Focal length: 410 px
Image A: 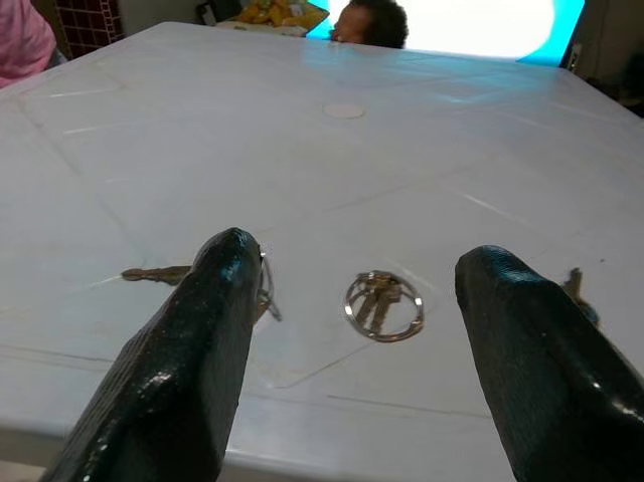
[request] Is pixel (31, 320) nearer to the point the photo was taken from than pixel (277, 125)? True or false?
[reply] true
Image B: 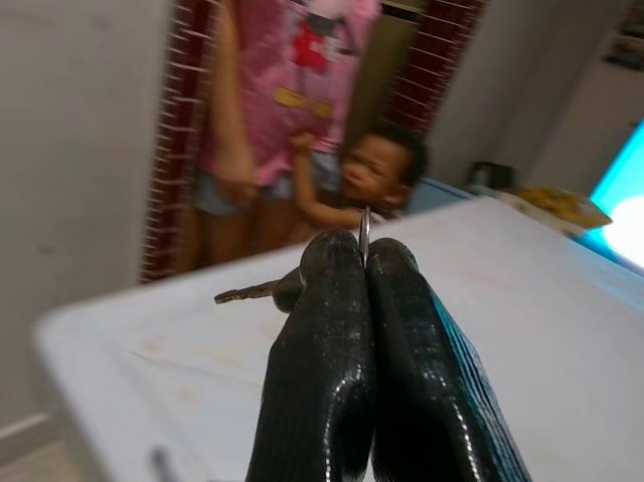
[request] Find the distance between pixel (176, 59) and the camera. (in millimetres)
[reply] 625 mm
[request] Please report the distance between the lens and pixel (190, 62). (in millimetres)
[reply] 637 mm
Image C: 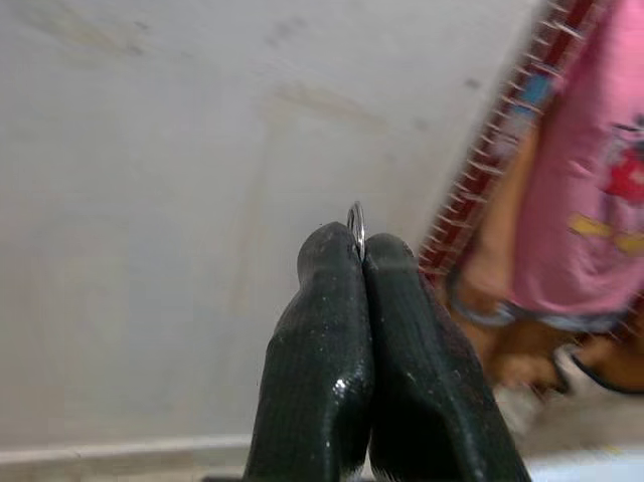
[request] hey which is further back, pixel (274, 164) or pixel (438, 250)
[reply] pixel (438, 250)
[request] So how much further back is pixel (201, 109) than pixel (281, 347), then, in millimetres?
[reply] 389 mm
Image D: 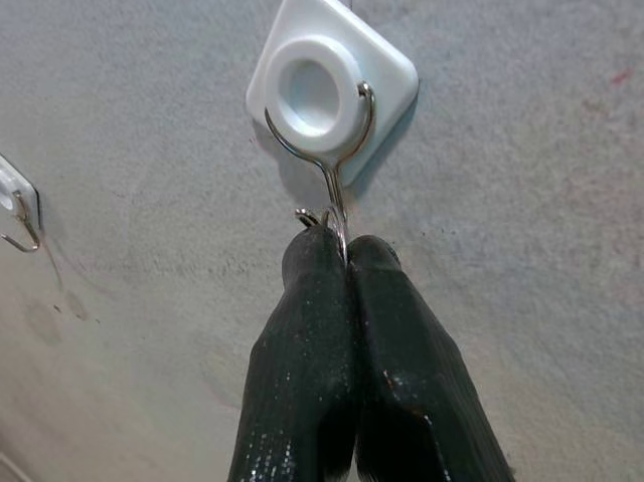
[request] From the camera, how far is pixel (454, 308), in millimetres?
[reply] 121 mm
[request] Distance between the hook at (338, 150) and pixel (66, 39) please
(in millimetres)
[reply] 127 mm
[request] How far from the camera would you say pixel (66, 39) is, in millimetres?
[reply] 159 mm
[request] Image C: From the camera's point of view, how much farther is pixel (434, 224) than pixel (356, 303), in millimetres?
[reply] 560 mm
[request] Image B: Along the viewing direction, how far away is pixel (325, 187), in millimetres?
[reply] 840 mm
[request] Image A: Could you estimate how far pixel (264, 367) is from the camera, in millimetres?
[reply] 196 mm
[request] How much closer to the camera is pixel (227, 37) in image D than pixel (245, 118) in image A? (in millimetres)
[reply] 328 mm
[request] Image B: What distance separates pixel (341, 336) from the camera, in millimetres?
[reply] 60 mm
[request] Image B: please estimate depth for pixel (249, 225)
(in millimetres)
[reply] 840 mm
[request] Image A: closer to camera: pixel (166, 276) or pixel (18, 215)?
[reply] pixel (166, 276)
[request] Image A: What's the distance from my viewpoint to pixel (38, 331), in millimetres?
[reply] 202 mm
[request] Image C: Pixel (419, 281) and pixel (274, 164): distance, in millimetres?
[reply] 452 mm
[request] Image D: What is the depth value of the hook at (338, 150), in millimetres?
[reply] 109 mm
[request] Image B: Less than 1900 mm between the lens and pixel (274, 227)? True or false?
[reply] true
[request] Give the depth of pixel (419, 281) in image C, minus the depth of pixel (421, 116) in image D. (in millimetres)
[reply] -26 mm
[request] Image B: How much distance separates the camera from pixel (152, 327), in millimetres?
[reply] 243 mm
